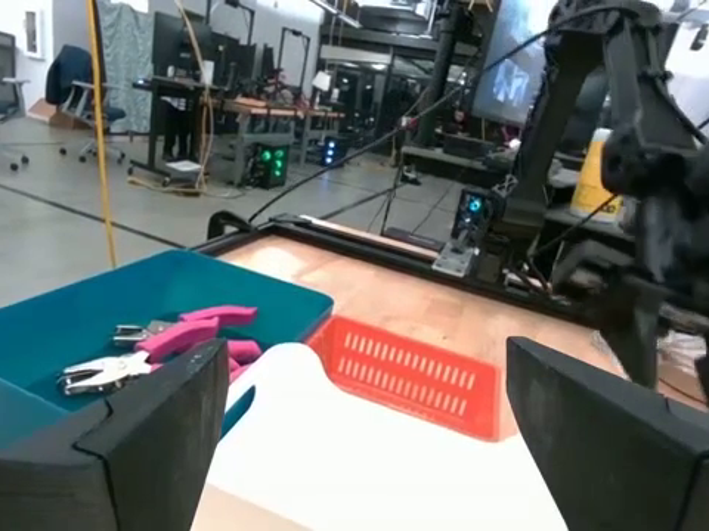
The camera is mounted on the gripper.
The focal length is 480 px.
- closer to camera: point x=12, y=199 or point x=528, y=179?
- Point x=528, y=179
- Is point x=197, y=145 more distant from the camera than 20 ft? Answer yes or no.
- No
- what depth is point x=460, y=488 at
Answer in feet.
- About 1.0 ft
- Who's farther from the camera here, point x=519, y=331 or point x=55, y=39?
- Point x=55, y=39
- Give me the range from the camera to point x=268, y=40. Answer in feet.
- About 13.2 ft
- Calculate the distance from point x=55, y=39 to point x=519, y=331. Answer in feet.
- About 16.2 ft
